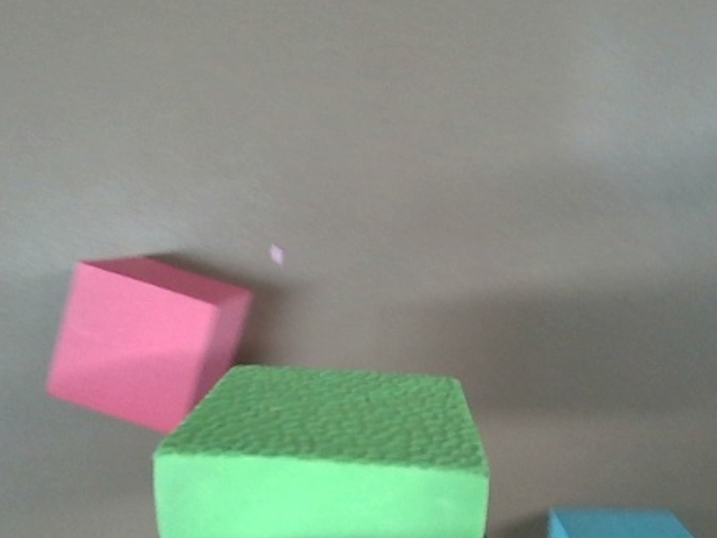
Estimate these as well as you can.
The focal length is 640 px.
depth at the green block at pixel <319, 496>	4.3in.
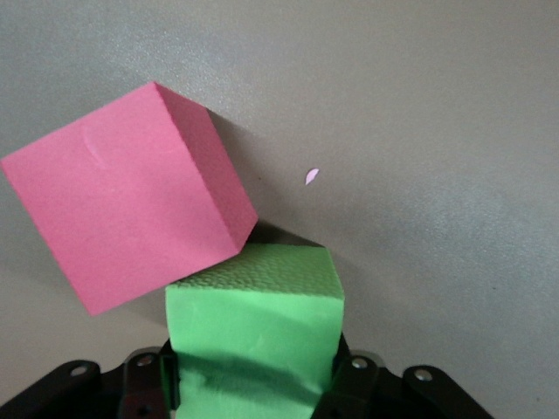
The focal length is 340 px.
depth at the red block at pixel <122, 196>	4.2in.
